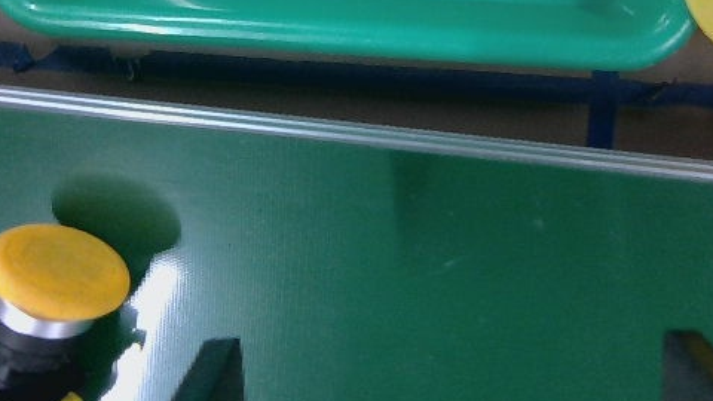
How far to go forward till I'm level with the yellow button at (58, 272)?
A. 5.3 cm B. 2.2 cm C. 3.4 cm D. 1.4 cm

C.

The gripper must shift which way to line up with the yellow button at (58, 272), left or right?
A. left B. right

A.

